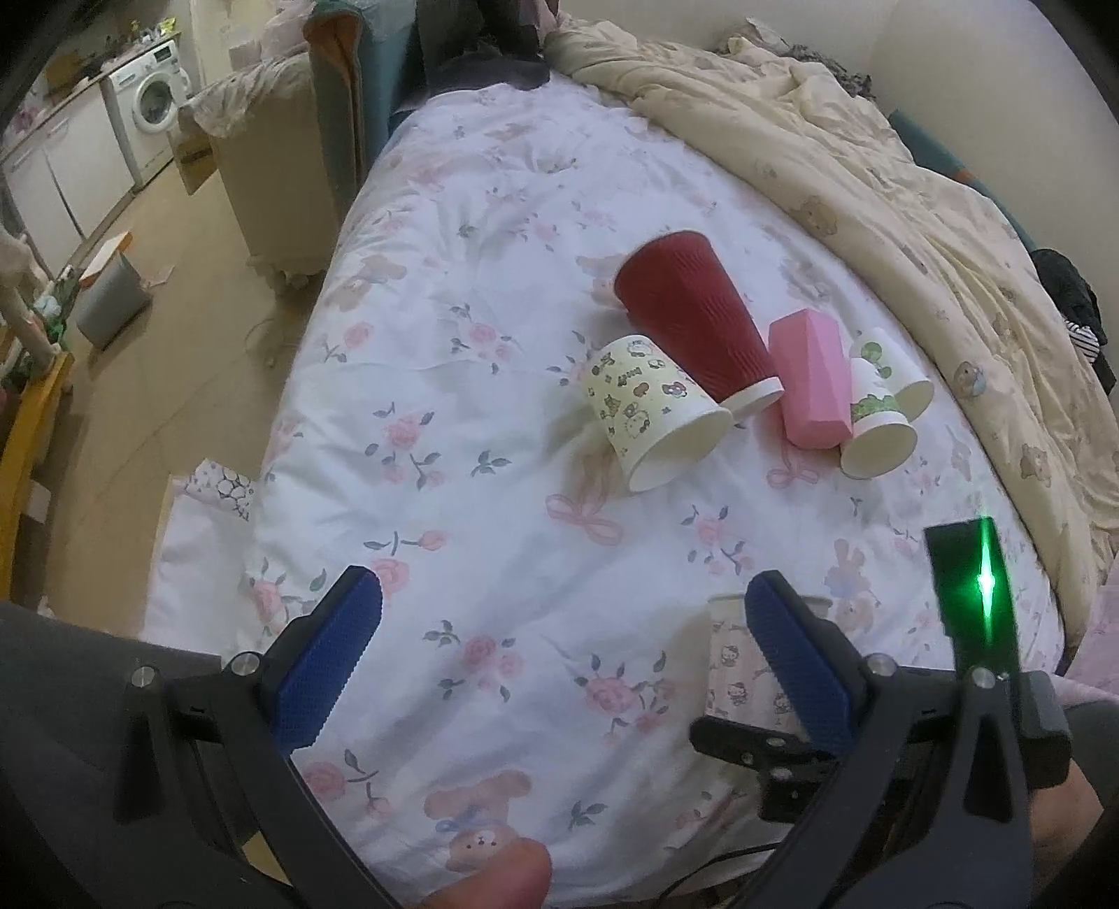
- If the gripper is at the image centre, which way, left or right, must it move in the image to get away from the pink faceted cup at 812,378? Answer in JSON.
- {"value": "left"}
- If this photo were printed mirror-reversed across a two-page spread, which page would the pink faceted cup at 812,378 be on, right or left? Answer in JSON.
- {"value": "left"}
